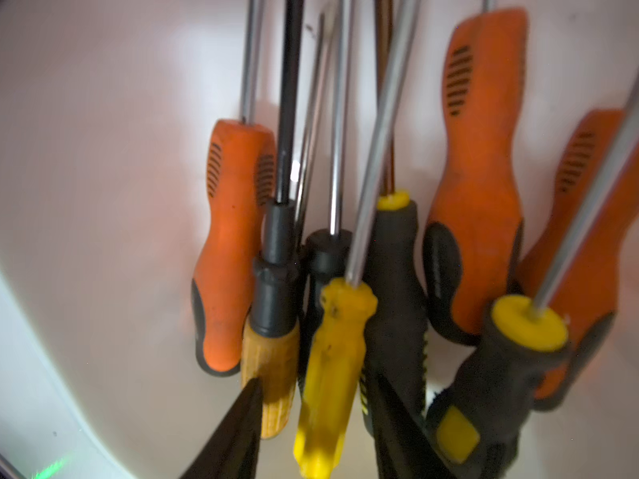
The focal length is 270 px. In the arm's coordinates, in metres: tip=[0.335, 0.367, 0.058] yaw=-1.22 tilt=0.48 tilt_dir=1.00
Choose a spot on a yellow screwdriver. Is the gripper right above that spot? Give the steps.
Yellow screwdriver: at (340, 332)
Where the gripper would land: (325, 392)
Error right in the picture ≈ 0.007 m
Error up in the picture ≈ 0.026 m
Picture right, in the arm's axes = (cos(yaw), sin(yaw)) = (cos(-1.22), sin(-1.22)) = (0.344, -0.939)
Picture up, in the arm's axes = (-sin(yaw), cos(yaw)) = (0.939, 0.344)
Move = error right * picture right + error up * picture up = 0.007 * (0.344, -0.939) + 0.026 * (0.939, 0.344) = (0.027, 0.002) m
Target = tip + move = (0.335, 0.367) + (0.027, 0.002) = (0.362, 0.369) m
Length of the move = sqrt(0.027^2 + 0.002^2) = 0.027 m
Lined up (within 0.02 m)? 0.027 >= 0.02, so no
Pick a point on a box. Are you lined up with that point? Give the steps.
Box: at (73, 187)
Where the gripper would land: (325, 392)
Error right in the picture ≈ -0.058 m
Error up in the picture ≈ 0.065 m
Picture right, in the arm's axes = (cos(yaw), sin(yaw)) = (cos(-1.22), sin(-1.22)) = (0.344, -0.939)
Picture up, in the arm's axes = (-sin(yaw), cos(yaw)) = (0.939, 0.344)
Move = error right * picture right + error up * picture up = -0.058 * (0.344, -0.939) + 0.065 * (0.939, 0.344) = (0.041, 0.077) m
Target = tip + move = (0.335, 0.367) + (0.041, 0.077) = (0.376, 0.444) m
Length of the move = sqrt(0.041^2 + 0.077^2) = 0.087 m
Lined up (within 0.02 m)? 0.087 >= 0.02, so no
